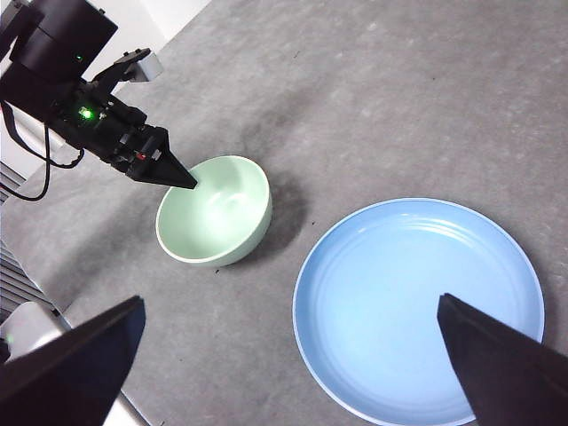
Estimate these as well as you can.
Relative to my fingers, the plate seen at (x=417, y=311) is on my right.
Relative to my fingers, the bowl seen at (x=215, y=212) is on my left.
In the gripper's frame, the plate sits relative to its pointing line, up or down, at 0.134 meters down.
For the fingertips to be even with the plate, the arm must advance 0.188 meters.
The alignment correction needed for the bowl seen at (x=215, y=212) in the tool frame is 0.093 meters left and 0.107 meters down.
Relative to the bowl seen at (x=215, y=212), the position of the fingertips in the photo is lower.
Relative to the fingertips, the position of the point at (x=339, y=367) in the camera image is lower.
